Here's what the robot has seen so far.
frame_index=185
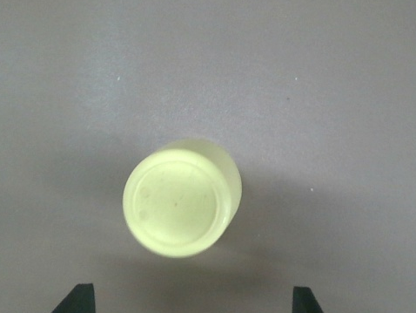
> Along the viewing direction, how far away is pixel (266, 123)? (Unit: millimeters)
247 millimeters
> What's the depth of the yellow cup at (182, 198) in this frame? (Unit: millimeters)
166 millimeters
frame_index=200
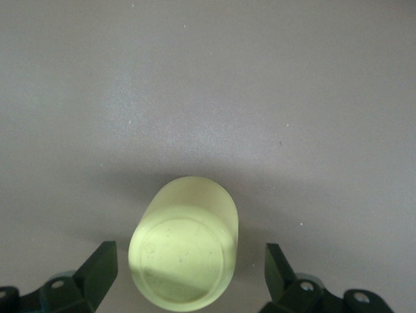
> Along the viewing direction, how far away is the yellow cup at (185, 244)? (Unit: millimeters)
123 millimeters
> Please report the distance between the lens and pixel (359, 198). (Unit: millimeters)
206 millimeters
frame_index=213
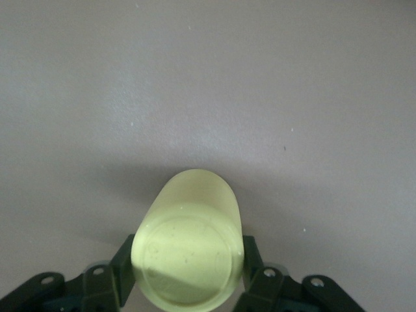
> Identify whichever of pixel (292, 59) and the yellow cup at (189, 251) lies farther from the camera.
Pixel (292, 59)
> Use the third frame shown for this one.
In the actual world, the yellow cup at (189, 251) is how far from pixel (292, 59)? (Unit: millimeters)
173 millimeters
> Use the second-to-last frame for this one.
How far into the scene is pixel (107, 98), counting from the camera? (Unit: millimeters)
209 millimeters
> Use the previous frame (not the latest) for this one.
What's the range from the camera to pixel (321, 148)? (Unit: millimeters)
207 millimeters
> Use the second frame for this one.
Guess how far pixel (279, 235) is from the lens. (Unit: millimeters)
206 millimeters
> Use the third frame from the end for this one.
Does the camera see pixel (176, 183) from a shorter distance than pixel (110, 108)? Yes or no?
Yes
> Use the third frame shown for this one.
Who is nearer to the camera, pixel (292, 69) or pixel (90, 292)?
Pixel (90, 292)
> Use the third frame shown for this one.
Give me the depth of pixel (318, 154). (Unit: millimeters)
207 millimeters
